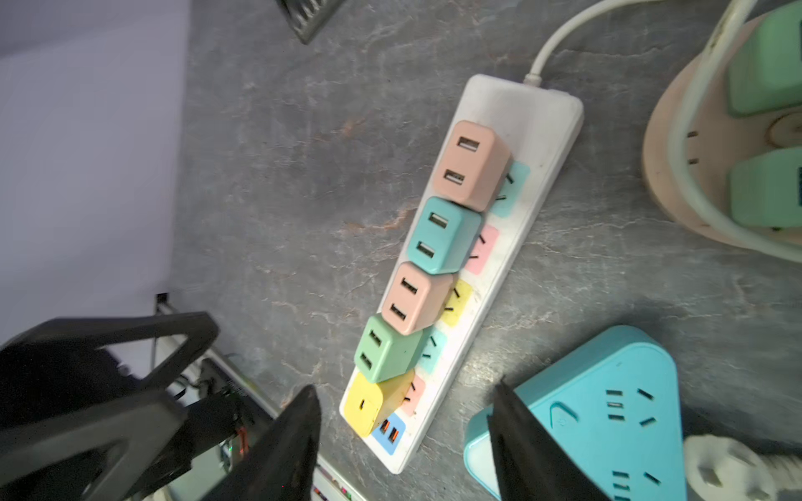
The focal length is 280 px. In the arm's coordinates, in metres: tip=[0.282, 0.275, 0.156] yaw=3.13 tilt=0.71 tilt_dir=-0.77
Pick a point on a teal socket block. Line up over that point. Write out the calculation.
Teal socket block: at (447, 230)
Going straight down, the gripper lands at: (501, 316)
Offset right in the image: about -0.015 m
Offset up in the image: about 0.059 m
Image right, in the arm's axes = (cos(yaw), sin(yaw)) = (cos(3.13), sin(3.13)) = (-1.000, 0.012)
Image up, in the arm's axes = (-sin(yaw), cos(yaw)) = (-0.012, -1.000)
Move = offset right * image right + offset up * image up = -0.015 * (-1.000, 0.012) + 0.059 * (-0.012, -1.000) = (0.014, -0.059) m
Goal = tip + move = (0.282, 0.275) + (0.014, -0.059) = (0.296, 0.216) m
Length of the move = sqrt(0.014^2 + (-0.059)^2) = 0.061 m
Lined up before the move (within 0.02 m)? 0.061 >= 0.02, so no
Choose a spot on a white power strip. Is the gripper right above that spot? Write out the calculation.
White power strip: at (533, 115)
Going straight down, the gripper lands at: (501, 316)
Offset right in the image: about 0.026 m
Offset up in the image: about 0.127 m
Image right, in the arm's axes = (cos(yaw), sin(yaw)) = (cos(3.13), sin(3.13)) = (-1.000, 0.012)
Image up, in the arm's axes = (-sin(yaw), cos(yaw)) = (-0.012, -1.000)
Move = offset right * image right + offset up * image up = 0.026 * (-1.000, 0.012) + 0.127 * (-0.012, -1.000) = (-0.028, -0.127) m
Goal = tip + move = (0.282, 0.275) + (-0.028, -0.127) = (0.254, 0.148) m
Length of the move = sqrt((-0.028)^2 + (-0.127)^2) = 0.130 m
Lined up (within 0.02 m)? 0.130 >= 0.02, so no
